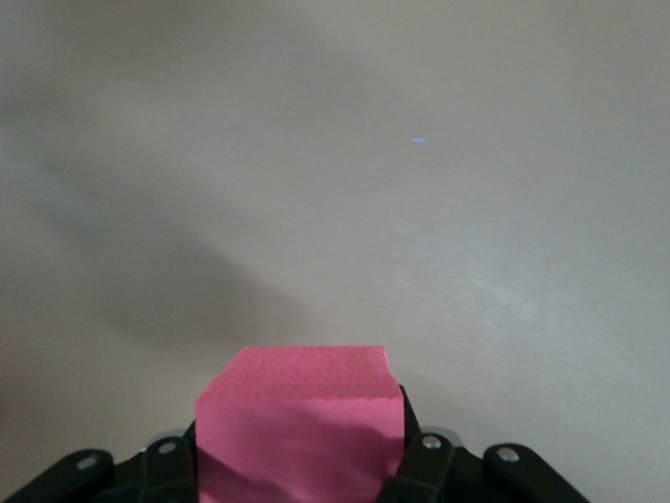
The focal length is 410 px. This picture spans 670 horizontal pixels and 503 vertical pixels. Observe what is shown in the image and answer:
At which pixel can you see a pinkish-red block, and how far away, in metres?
(298, 425), 0.118 metres

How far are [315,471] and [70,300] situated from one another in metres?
0.26

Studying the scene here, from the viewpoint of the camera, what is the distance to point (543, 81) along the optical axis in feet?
1.01

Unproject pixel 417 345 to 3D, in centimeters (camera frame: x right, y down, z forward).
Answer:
(6.1, 7.0, 31.0)

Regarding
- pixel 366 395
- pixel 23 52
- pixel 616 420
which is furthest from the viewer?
pixel 616 420

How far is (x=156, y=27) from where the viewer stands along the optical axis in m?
0.29

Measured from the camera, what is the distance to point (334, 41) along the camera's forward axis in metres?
0.30

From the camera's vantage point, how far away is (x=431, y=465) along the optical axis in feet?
0.33

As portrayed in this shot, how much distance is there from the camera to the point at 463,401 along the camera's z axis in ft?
1.03

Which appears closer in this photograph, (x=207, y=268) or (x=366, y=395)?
(x=366, y=395)

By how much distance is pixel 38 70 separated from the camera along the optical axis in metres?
0.29

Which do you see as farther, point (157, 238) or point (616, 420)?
point (616, 420)

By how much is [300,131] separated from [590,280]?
252 millimetres

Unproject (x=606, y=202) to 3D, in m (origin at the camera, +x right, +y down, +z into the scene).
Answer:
(0.210, -0.039, 0.314)

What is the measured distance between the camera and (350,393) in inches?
4.78

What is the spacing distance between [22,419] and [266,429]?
0.28 meters

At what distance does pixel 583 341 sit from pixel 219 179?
307mm

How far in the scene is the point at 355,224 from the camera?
30.4 centimetres
